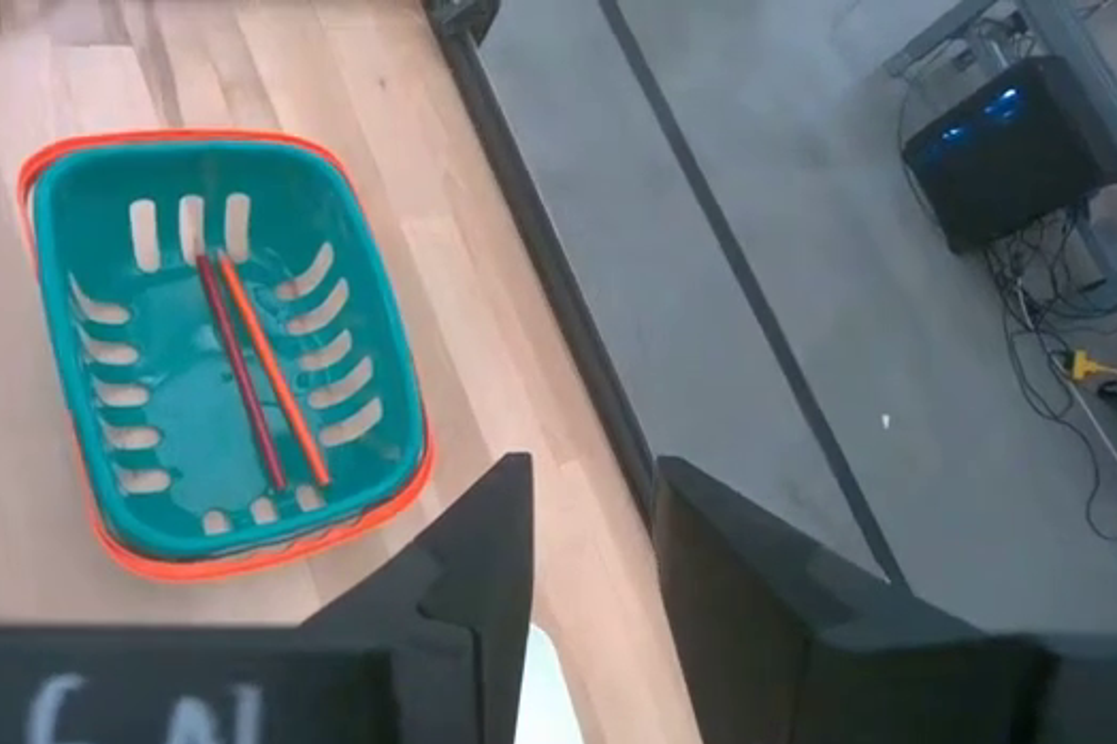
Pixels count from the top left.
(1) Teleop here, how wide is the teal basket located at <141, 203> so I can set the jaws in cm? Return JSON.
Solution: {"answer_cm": 16.0}
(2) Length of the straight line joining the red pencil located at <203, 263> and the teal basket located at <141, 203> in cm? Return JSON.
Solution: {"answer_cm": 5.9}
